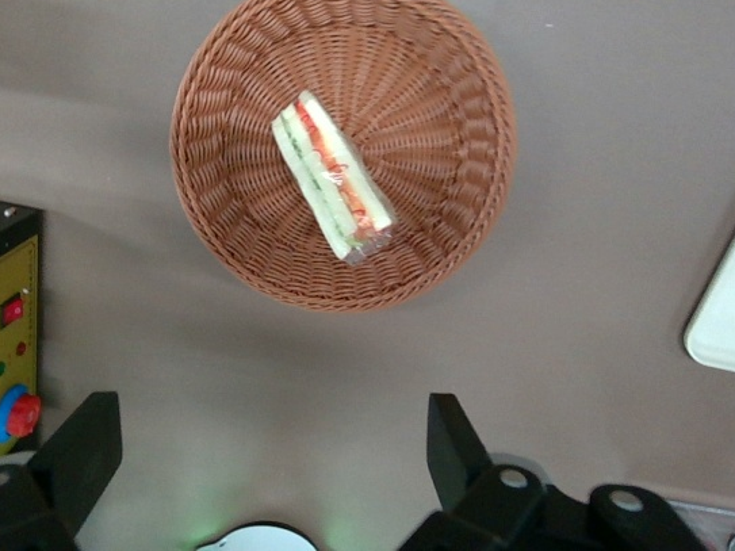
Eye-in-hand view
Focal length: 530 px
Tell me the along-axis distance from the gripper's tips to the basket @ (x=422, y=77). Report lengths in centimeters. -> About 32.7 cm.
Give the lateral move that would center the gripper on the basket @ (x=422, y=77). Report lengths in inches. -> Right: 4.2 in.
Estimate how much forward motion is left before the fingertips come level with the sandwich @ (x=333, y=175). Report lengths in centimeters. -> About 26.0 cm.
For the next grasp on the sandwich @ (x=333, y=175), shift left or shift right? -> Right.
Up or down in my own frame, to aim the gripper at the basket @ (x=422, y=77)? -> Up.
